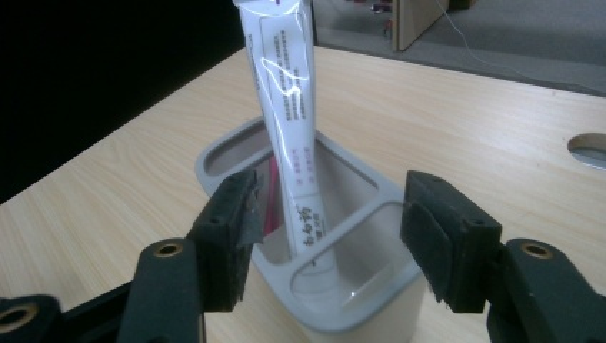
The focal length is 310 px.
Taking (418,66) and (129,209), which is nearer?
(129,209)

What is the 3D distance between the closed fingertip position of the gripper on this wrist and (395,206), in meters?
0.058

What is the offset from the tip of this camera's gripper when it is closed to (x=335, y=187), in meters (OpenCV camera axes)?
(0.013, 0.002, 0.087)

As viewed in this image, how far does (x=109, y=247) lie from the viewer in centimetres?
32.0

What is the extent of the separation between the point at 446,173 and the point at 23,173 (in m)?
0.593

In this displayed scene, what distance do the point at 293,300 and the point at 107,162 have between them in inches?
15.91

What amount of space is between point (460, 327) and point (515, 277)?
18.0cm

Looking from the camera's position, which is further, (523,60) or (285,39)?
(523,60)

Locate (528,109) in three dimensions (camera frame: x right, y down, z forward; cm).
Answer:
(24.3, -6.8, 33.0)

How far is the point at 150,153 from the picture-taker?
1.376 ft

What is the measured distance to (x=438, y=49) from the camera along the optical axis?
5.396ft

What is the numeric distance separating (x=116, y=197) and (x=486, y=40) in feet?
6.086

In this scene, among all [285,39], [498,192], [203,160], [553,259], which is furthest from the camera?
[498,192]

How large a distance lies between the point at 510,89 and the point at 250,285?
358 mm

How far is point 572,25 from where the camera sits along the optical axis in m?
1.551

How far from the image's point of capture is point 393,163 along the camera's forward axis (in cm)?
31.7

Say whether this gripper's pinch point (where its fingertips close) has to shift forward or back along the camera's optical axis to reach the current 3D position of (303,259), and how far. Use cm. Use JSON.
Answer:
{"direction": "forward", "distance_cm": 2.8}

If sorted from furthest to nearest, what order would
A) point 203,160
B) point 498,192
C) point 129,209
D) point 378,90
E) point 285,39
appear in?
point 378,90, point 129,209, point 498,192, point 203,160, point 285,39

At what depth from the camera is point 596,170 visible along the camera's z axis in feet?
0.863

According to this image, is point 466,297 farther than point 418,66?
No

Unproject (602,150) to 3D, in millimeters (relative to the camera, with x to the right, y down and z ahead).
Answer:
(275, -20, 282)

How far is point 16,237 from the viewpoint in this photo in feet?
1.178

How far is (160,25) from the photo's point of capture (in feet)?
1.749

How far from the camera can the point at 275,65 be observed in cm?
17.6

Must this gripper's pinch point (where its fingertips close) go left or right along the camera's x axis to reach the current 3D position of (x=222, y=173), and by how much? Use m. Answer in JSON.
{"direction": "left", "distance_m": 0.061}

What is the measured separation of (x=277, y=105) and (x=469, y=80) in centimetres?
31.5

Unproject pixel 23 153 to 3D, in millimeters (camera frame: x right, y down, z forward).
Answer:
(-421, -29, 466)
